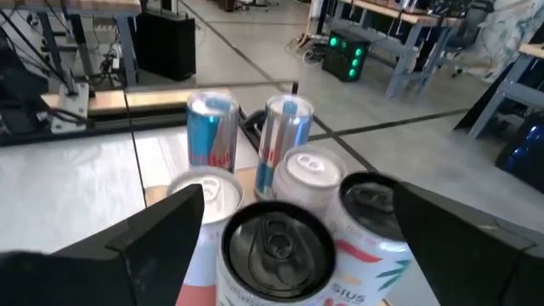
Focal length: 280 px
> Seen from the camera, does the silver-lidded can at [310, 171] have to move closer or farther to get over to the black-topped can at [375, 255]? Format: JSON
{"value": "closer"}
> For the gripper to distance itself from the black-topped can at [375, 255], does it need to move left or right? Format: JSON
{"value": "left"}
> For avoiding the silver-lidded can at [310, 171], which lateral direction is correct for the gripper? Format: JSON
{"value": "left"}
> Vertical direction only, in the image: which way is the silver-lidded can at [310, 171] from the black-topped can at [375, 255], up or down? Format: JSON
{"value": "up"}
